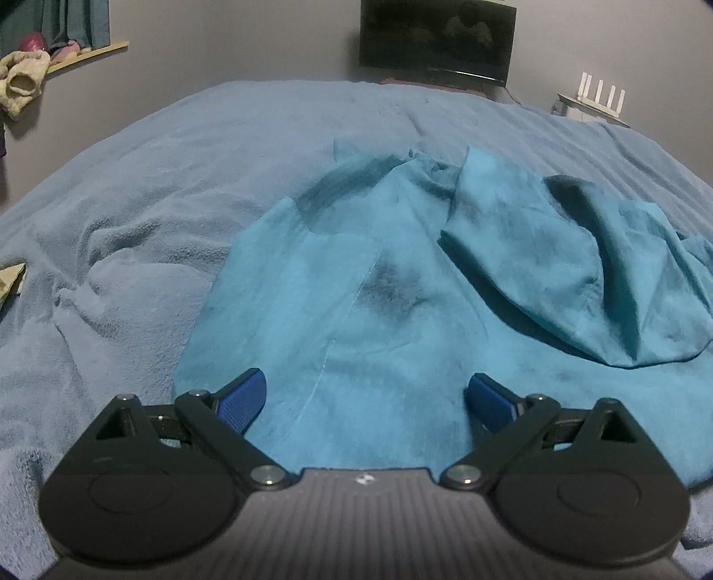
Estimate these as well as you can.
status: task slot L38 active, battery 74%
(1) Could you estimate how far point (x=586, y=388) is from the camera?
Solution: Point (x=586, y=388) sits 19 centimetres from the camera.
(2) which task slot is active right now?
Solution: the active task slot is L38.
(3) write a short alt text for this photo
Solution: a gripper reaches toward crumpled teal fabric on a soft grey-blue blanket.
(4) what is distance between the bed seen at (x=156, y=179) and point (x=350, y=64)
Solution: Straight-line distance, the bed seen at (x=156, y=179) to point (x=350, y=64): 176 centimetres.
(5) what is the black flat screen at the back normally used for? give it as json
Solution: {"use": "watching shows and videos"}
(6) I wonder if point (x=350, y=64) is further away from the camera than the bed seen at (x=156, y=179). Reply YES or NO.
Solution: YES
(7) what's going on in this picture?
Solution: a black gripper with blue pads is held over a piece of teal cloth lying on a blanket-covered bed, with a dark screen near the back wall.
